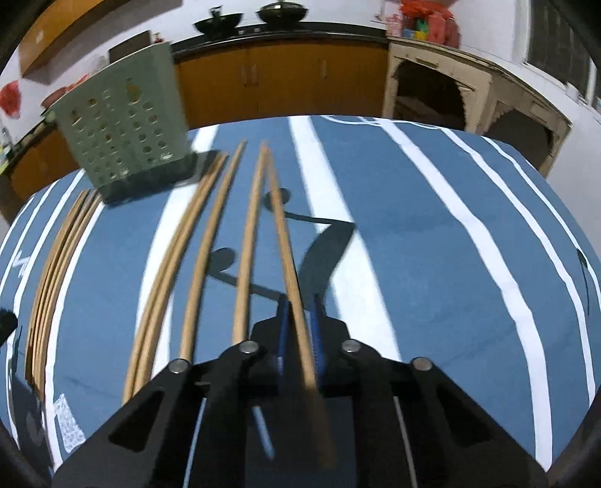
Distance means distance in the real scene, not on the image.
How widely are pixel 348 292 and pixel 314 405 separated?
0.07m

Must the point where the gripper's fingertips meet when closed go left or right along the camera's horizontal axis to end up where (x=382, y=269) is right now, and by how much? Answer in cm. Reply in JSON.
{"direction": "right", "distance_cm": 5.4}

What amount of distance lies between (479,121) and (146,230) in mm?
883

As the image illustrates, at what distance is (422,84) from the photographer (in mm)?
1029

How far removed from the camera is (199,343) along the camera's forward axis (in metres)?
0.12

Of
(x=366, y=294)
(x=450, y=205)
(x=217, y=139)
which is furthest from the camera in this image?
(x=217, y=139)

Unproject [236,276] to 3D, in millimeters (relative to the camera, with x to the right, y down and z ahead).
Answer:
(-41, 21, 145)

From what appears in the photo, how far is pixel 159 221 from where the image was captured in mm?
179

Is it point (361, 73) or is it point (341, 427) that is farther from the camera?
point (361, 73)

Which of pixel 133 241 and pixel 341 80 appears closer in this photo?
pixel 133 241

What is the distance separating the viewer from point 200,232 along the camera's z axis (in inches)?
6.69

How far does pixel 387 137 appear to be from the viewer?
0.895 feet

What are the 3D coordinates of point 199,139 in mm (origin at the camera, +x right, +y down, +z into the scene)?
(-138, -142, 272)

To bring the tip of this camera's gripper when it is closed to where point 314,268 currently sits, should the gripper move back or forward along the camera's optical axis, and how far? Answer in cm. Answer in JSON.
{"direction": "forward", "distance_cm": 2.0}

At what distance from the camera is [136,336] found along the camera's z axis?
0.11 m

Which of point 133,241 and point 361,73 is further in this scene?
point 361,73

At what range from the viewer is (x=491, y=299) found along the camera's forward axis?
126mm

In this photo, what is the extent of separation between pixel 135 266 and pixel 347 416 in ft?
0.59

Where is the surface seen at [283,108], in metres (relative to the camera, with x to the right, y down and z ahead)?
(-0.101, -0.797, 1.201)

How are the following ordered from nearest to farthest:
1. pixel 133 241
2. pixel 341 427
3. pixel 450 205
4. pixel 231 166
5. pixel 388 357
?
pixel 341 427 → pixel 388 357 → pixel 133 241 → pixel 450 205 → pixel 231 166

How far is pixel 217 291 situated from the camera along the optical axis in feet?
0.46

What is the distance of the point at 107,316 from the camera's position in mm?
121

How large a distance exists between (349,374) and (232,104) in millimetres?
1417

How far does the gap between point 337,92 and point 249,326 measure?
1.40 metres

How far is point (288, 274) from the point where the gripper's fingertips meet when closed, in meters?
0.02

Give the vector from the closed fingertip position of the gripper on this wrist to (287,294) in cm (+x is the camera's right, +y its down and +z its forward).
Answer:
(-0.8, -0.7, 0.5)

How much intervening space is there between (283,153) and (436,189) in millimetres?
167
